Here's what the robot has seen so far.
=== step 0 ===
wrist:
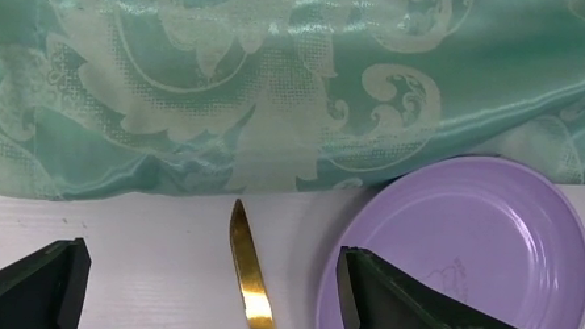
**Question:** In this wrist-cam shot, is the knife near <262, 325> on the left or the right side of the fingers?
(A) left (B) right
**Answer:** B

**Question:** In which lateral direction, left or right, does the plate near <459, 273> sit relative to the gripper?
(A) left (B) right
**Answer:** B

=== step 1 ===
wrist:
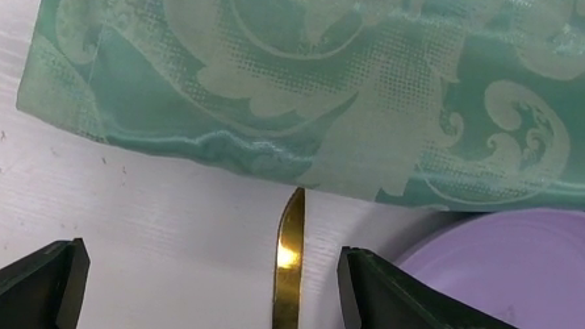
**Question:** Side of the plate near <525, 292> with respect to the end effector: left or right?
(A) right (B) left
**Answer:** A

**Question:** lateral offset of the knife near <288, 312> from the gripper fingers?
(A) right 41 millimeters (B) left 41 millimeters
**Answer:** A

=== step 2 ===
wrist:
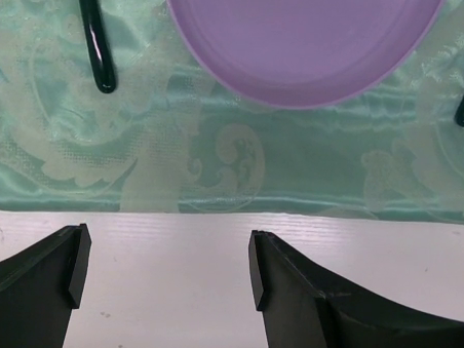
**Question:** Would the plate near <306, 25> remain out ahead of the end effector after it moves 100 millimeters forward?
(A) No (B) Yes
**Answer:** B

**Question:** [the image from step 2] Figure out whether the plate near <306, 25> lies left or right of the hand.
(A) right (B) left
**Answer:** A

